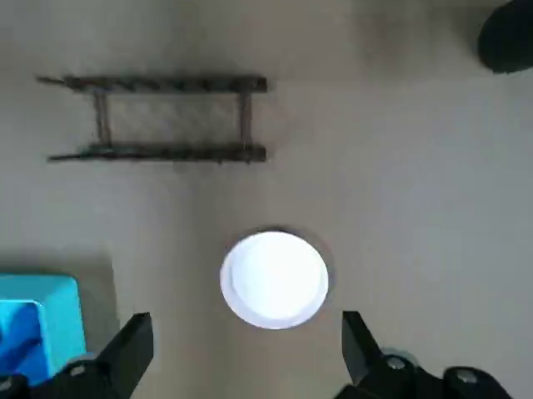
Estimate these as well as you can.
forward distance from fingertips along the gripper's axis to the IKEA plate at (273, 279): 41.0 centimetres
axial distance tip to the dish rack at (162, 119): 38.9 centimetres
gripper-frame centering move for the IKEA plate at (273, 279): Right: 1.8 centimetres, down: 13.5 centimetres
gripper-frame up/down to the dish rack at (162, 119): Up: 14.4 centimetres
